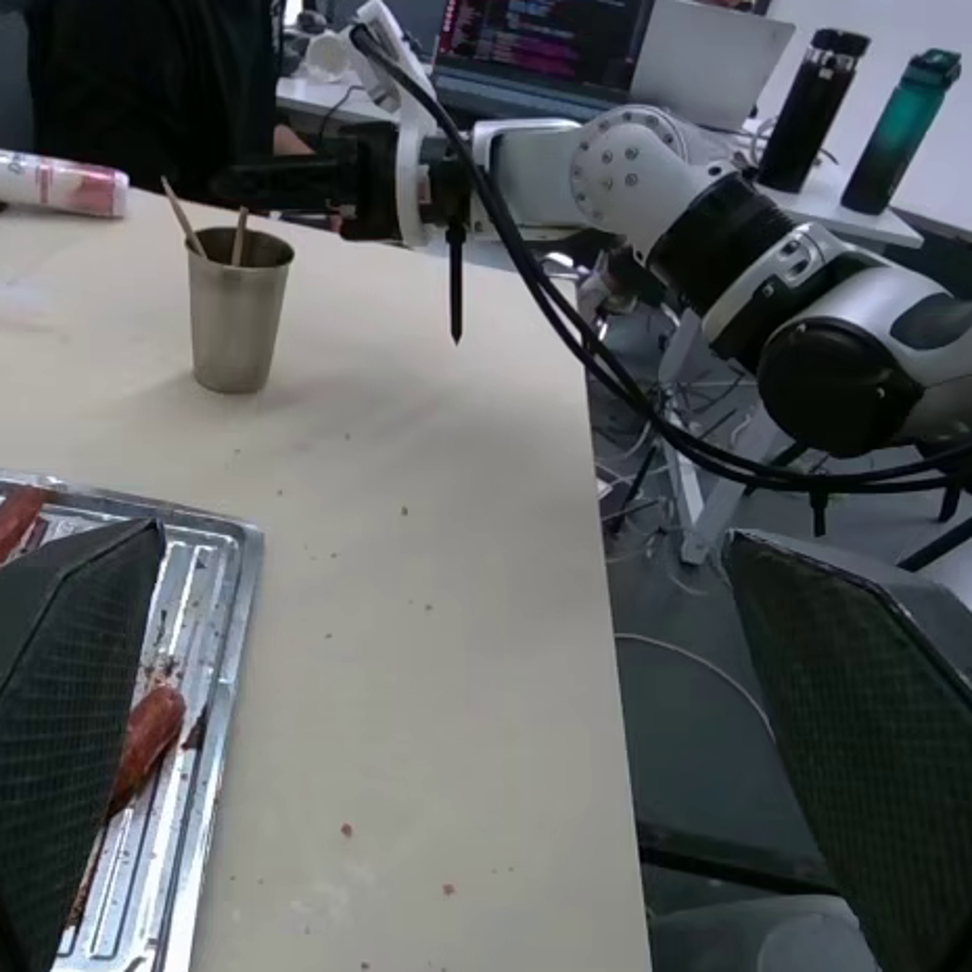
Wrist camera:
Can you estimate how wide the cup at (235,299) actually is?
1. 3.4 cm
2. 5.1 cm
2

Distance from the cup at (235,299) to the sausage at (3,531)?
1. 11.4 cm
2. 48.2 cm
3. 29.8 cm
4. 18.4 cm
4

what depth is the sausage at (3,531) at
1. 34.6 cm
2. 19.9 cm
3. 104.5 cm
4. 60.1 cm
1

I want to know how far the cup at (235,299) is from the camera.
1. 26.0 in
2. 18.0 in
2

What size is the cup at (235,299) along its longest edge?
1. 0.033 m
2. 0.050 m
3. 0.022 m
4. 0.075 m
4

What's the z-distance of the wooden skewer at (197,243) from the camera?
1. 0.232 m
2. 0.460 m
2

